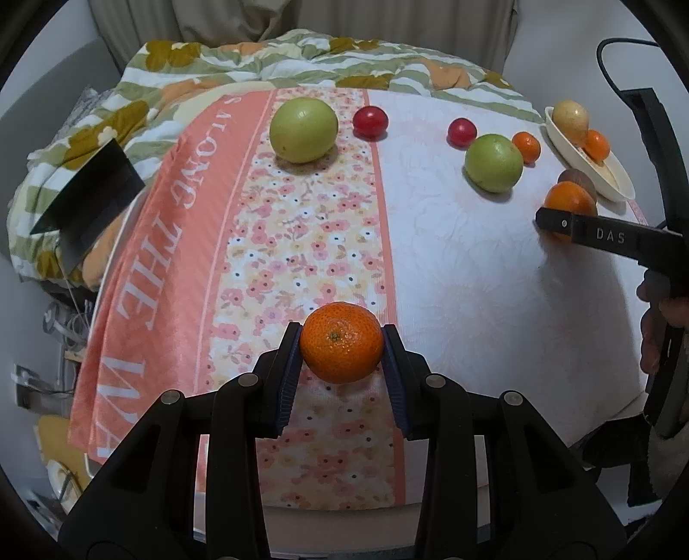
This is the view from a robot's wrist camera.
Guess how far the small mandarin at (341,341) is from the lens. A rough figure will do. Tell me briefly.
96 mm, roughly.
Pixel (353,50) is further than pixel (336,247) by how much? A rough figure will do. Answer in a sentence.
My estimate is 637 mm.
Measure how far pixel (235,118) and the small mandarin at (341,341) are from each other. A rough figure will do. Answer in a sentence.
The distance is about 255 mm.
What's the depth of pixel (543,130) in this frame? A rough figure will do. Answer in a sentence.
The camera is 289 mm from pixel (543,130).
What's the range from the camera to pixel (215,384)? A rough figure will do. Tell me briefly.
Approximately 125 mm.
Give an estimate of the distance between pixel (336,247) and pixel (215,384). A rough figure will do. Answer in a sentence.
It comes to 112 mm.
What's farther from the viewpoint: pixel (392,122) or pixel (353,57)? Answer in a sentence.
Pixel (353,57) sits farther back.
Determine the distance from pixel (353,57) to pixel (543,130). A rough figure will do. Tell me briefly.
Close to 752 mm.
